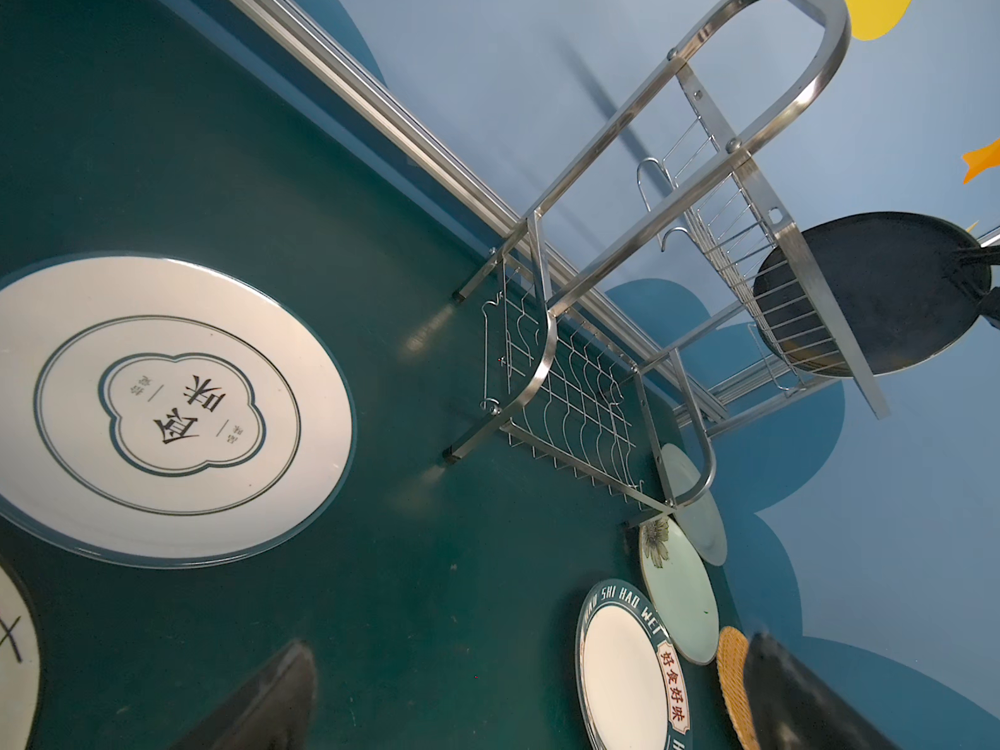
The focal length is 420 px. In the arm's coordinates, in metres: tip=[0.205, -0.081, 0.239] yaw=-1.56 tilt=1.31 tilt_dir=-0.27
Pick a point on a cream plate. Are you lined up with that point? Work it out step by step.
Cream plate: pixel (149, 414)
Going straight down, the gripper lands at: (212, 731)
Gap right in the picture ≈ -0.097 m
Gap up in the picture ≈ 0.137 m
Picture right, in the arm's axes = (cos(yaw), sin(yaw)) = (cos(-1.56), sin(-1.56)) = (0.011, -1.000)
Picture up, in the arm's axes = (-sin(yaw), cos(yaw)) = (1.000, 0.011)
Move = gap right * picture right + gap up * picture up = -0.097 * (0.011, -1.000) + 0.137 * (1.000, 0.011) = (0.136, 0.099) m
Goal = tip + move = (0.205, -0.081) + (0.136, 0.099) = (0.341, 0.018) m
Distance to move = sqrt(0.136^2 + 0.099^2) = 0.168 m
Lined up (within 0.02 m)? 0.168 >= 0.02, so no
